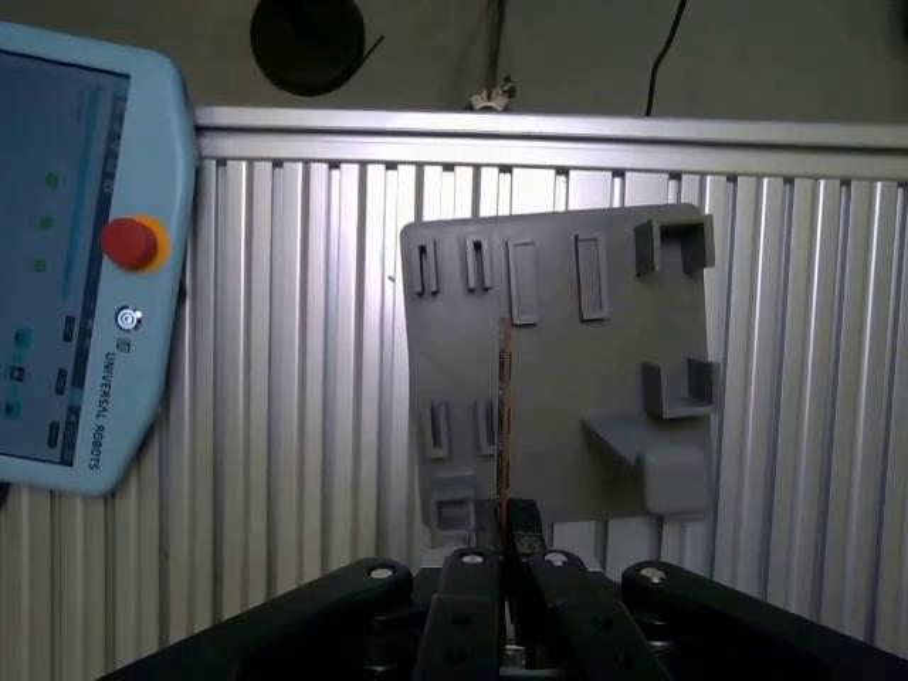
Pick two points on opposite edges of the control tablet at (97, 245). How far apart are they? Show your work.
Physical size ≈ 29.3 cm
Edge pixels: (97, 41), (97, 494)
Size in the image = 494 − 41 = 453 px
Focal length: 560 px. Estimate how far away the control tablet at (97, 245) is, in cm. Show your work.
Depth = focal length × physical size ÷ size in the image = 560 × 29.3 ÷ 453 = 36.2 cm
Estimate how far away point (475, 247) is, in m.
0.377
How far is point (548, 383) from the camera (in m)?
0.388
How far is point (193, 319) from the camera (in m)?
0.394
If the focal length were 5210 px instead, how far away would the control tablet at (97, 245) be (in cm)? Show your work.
Depth = focal length × physical size ÷ size in the image = 5210 × 29.3 ÷ 453 = 337.0 cm
